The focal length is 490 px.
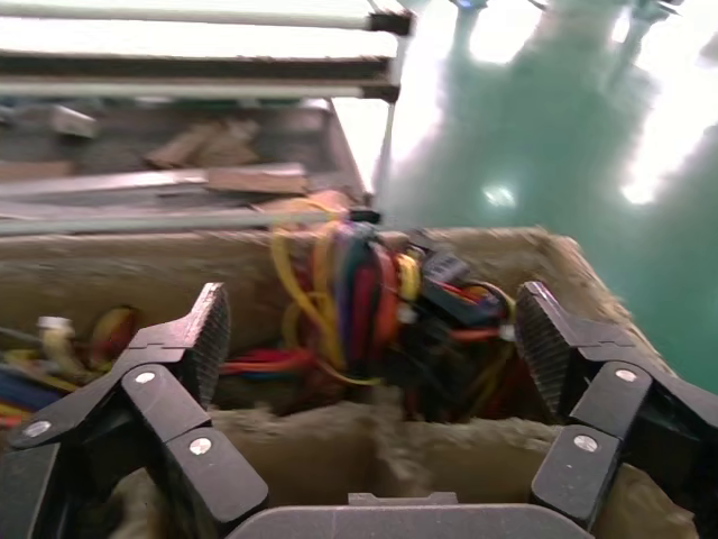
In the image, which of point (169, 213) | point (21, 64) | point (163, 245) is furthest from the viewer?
point (169, 213)

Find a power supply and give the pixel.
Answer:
(370, 292)

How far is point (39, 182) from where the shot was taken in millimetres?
1133

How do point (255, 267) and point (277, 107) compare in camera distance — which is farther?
point (277, 107)

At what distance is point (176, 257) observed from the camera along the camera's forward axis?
0.739 ft

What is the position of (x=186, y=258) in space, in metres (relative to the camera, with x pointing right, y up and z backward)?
(-0.081, 0.005, -0.226)

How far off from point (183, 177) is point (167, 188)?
1.98 inches

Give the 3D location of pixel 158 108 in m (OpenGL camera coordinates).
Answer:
(-0.622, 0.500, -1.493)

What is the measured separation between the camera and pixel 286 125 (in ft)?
4.855

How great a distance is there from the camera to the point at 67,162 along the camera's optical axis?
1.215 metres

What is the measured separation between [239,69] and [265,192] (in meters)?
0.410

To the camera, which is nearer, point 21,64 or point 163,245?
point 163,245

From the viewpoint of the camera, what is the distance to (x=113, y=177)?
46.44 inches

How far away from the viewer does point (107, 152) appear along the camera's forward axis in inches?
50.08

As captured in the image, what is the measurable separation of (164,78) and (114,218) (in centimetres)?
38.5

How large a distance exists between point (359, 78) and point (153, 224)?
20.53 inches

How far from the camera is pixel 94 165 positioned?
121.8 centimetres

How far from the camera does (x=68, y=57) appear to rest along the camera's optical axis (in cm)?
74.5
